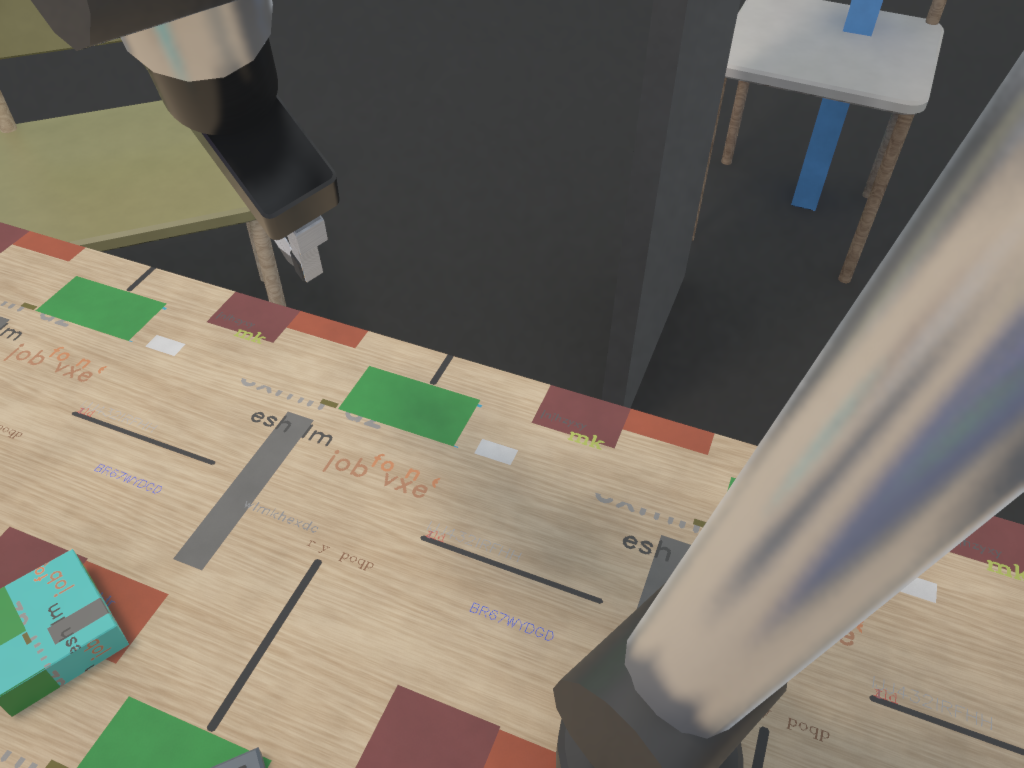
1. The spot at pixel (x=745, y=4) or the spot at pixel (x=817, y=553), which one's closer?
The spot at pixel (x=817, y=553).
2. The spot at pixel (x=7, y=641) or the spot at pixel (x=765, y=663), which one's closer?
The spot at pixel (x=765, y=663).
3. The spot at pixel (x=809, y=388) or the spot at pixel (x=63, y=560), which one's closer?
The spot at pixel (x=809, y=388).
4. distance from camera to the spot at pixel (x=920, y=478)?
0.225 metres.
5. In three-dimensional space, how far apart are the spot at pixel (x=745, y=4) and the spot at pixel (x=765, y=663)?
1.972 metres.
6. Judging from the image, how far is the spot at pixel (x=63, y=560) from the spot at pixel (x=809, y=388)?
0.564 metres.
